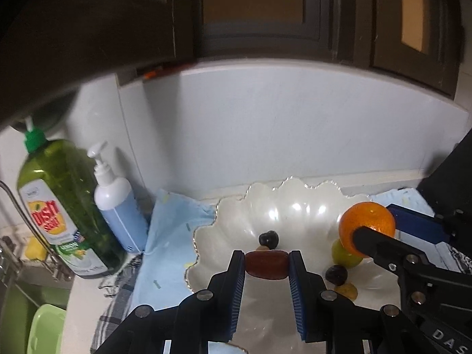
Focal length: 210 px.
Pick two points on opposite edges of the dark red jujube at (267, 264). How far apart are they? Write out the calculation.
Physical size ≈ 1.8 cm
Opposite edges: (267, 250), (267, 279)
Apparent size = 279 - 250 = 29 px
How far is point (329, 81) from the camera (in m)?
0.251
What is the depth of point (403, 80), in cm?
30.1
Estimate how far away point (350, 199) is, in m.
0.313
